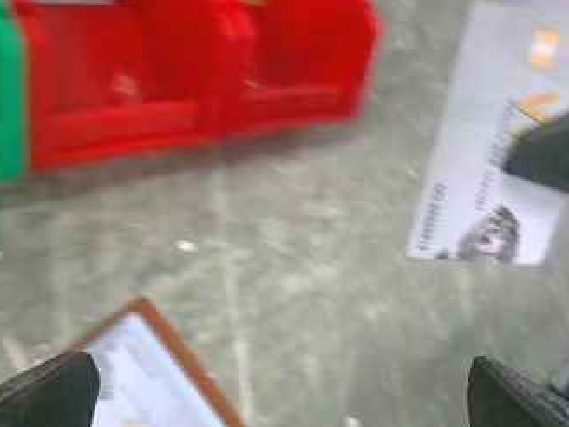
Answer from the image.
Is pixel (535, 65) at less than 13 centimeters from the camera? (Y/N)
N
Need depth of pixel (169, 47) from the camera. Answer in cm. Leave out the unit.
42.6
What's the distance between pixel (484, 85) and pixel (535, 65), in cm? Leave out the unit.
1.7
